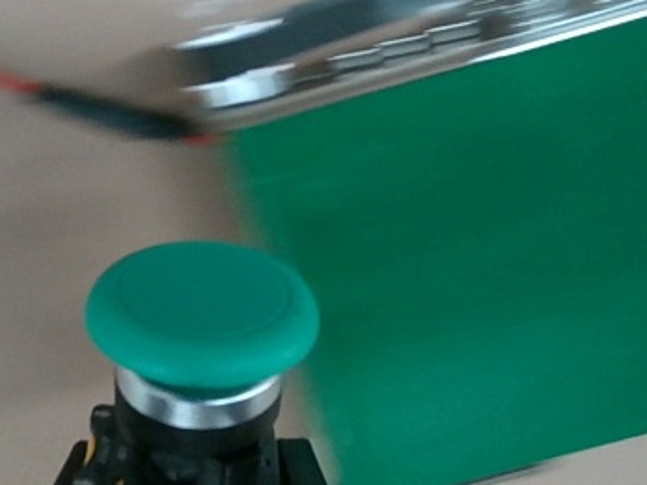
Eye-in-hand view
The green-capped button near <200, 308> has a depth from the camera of 120 mm.
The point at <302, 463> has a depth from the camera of 149 mm.
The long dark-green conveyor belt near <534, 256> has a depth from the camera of 235 mm.
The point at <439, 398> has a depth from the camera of 252 mm.
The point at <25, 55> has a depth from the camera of 246 mm.
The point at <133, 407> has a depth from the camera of 118 mm.
